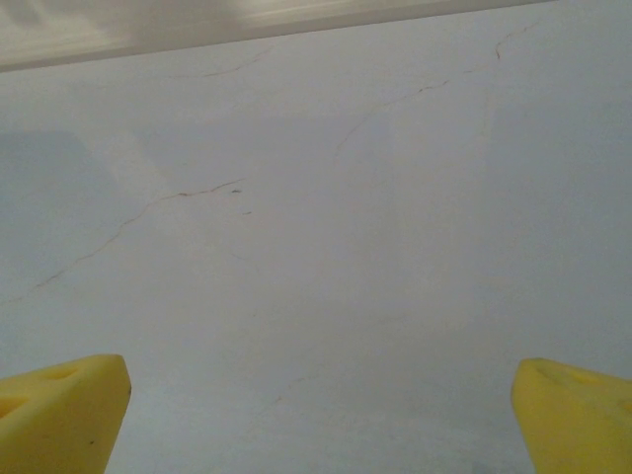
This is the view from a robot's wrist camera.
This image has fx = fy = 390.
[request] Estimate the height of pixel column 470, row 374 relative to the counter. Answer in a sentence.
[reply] It's 0.0 inches up.
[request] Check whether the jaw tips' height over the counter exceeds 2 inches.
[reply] Yes
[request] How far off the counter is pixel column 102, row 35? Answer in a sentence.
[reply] Its height is 0.7 inches.
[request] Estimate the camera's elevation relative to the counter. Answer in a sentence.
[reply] It's 6.5 inches up.
